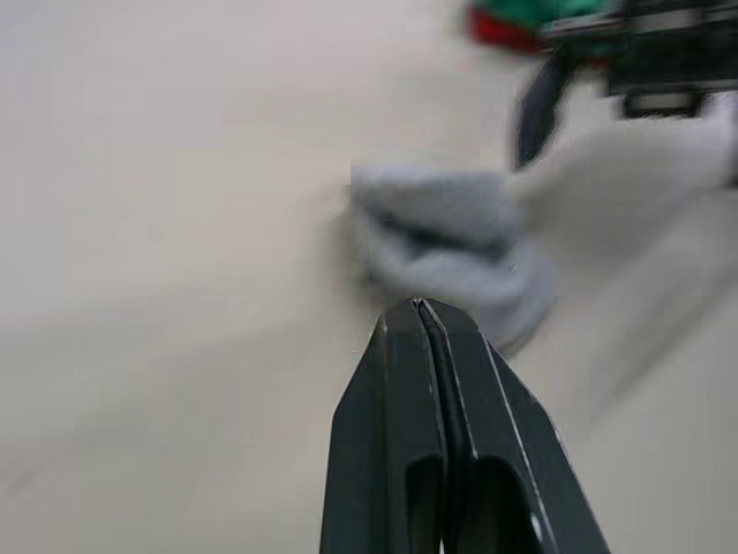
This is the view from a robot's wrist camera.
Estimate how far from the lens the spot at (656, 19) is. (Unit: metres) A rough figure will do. Approx. 0.20 metres
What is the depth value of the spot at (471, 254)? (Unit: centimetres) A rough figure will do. Approx. 20 centimetres
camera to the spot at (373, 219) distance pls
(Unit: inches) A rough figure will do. Approx. 8 inches
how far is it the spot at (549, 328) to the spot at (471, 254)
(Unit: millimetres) Approx. 49 millimetres
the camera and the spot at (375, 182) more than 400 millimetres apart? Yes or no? No
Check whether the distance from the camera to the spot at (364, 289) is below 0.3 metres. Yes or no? Yes
